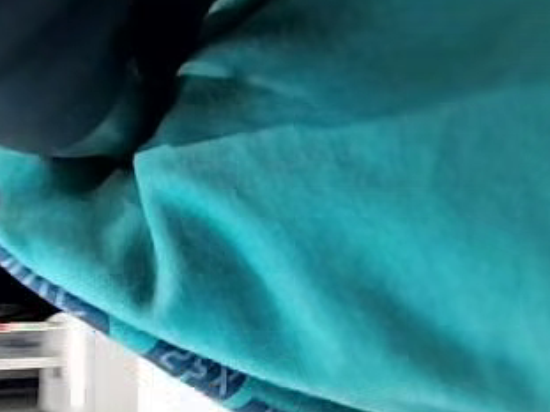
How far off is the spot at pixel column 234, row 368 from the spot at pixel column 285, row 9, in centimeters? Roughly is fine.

6 centimeters

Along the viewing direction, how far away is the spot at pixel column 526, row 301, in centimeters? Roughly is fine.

9 centimeters

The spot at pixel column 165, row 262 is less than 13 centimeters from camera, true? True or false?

true

